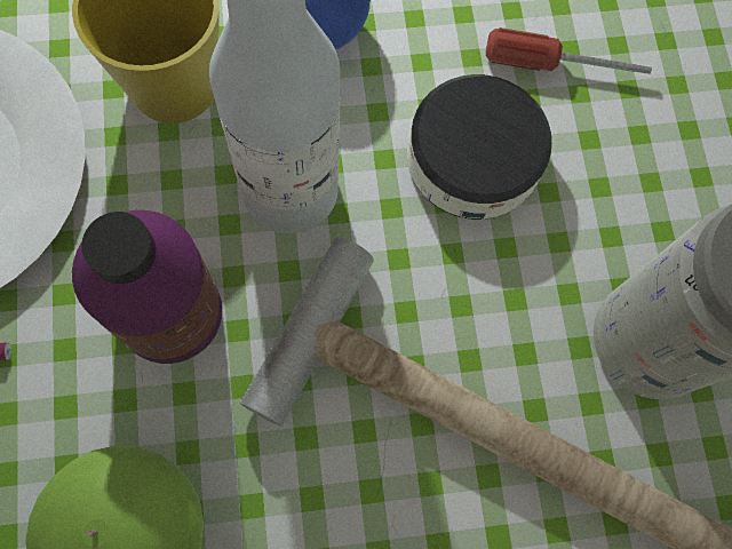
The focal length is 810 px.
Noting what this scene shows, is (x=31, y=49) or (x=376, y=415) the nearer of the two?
(x=376, y=415)

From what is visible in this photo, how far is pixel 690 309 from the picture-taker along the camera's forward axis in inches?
13.98

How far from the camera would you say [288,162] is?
0.398 meters

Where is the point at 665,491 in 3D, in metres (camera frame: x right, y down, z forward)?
(0.170, 0.123, 0.459)

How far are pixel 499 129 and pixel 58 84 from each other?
0.272 meters

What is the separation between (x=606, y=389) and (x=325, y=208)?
197 mm

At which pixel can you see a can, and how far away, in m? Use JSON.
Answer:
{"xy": [478, 146], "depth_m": 0.478}

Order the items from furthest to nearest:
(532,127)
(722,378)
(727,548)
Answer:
1. (532,127)
2. (727,548)
3. (722,378)

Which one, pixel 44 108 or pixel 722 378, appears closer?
pixel 722 378

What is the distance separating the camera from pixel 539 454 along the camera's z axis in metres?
0.438

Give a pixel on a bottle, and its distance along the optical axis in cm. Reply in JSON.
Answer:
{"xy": [148, 285], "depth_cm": 37.4}

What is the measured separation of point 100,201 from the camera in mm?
496

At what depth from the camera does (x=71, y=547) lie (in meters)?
0.367

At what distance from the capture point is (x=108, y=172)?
502mm

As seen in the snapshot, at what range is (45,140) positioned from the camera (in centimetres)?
49.5

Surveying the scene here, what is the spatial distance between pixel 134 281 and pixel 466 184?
20.1cm

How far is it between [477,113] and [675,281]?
17.3 centimetres

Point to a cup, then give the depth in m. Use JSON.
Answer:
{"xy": [152, 44], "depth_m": 0.516}

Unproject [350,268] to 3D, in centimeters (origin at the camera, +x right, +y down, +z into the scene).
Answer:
(-0.9, -0.4, 46.4)

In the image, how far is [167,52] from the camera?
0.523 meters

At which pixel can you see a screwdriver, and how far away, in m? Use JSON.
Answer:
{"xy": [541, 53], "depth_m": 0.516}
